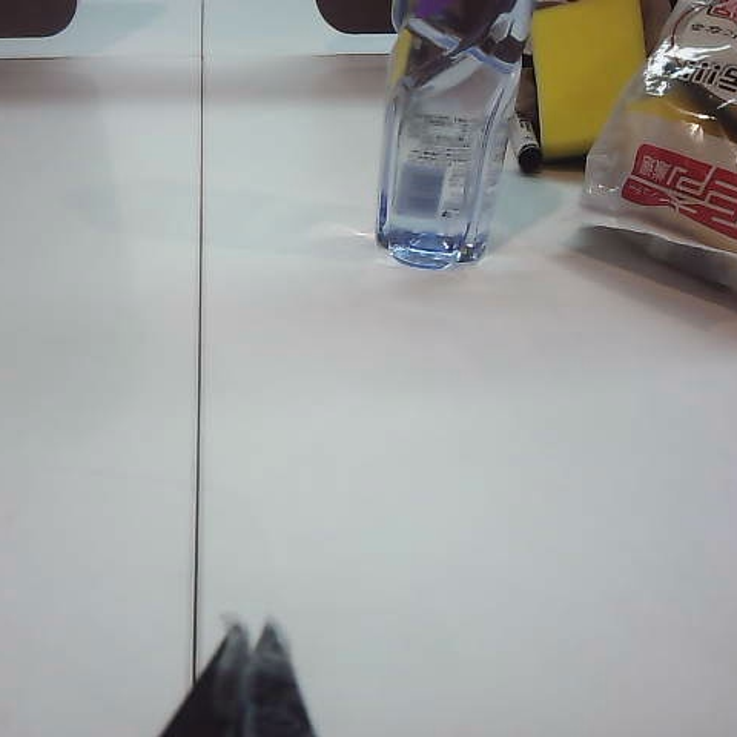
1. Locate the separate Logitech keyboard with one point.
not found
